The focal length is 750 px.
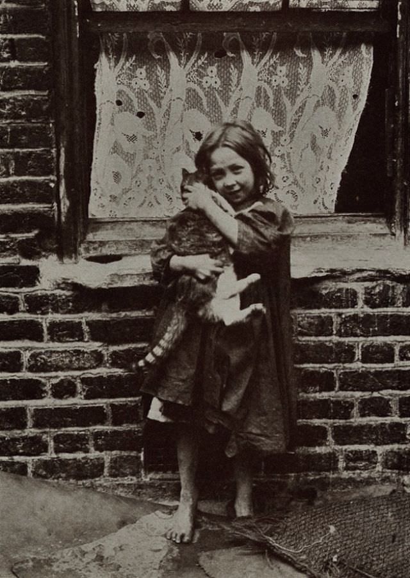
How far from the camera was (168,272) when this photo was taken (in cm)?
273

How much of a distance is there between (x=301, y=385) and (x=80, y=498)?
1012 millimetres

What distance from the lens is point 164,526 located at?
292cm

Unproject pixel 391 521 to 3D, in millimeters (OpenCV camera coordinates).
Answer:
(693, 868, 2789)

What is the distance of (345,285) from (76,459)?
133 centimetres

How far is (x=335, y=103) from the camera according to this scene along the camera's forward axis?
3.11 meters

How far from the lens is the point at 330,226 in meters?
3.16

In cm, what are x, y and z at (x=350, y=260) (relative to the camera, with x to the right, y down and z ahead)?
(60, -12, 308)

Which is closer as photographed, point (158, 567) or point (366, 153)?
point (158, 567)

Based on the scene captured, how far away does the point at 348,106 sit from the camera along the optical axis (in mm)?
3125

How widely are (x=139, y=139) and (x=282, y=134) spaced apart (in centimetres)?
59

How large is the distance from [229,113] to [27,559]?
1889 millimetres

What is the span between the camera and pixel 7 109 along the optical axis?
2.91 metres

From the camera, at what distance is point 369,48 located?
3.10 meters

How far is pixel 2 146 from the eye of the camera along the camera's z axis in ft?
9.62

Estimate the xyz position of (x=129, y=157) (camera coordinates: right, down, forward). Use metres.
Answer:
(-0.31, -0.54, 3.09)

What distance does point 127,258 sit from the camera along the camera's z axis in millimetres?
3049

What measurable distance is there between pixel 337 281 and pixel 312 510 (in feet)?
2.99

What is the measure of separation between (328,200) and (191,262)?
815 mm

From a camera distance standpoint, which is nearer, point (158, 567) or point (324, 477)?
point (158, 567)
